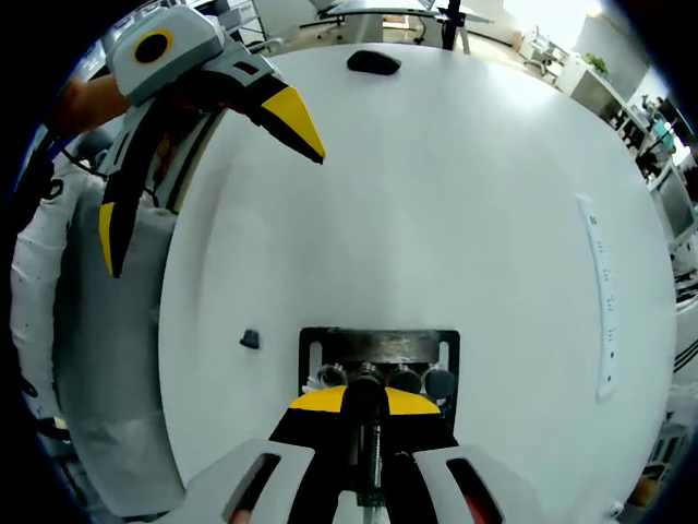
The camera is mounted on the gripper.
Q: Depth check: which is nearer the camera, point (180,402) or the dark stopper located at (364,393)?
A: The dark stopper located at (364,393).
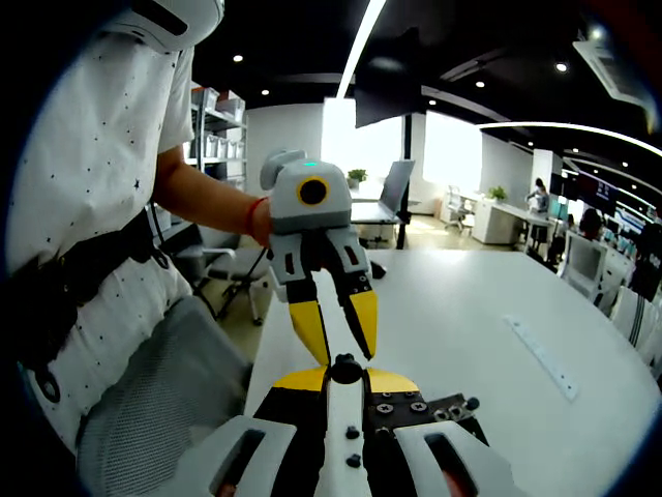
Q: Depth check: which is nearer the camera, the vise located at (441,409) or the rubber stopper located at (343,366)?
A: The rubber stopper.
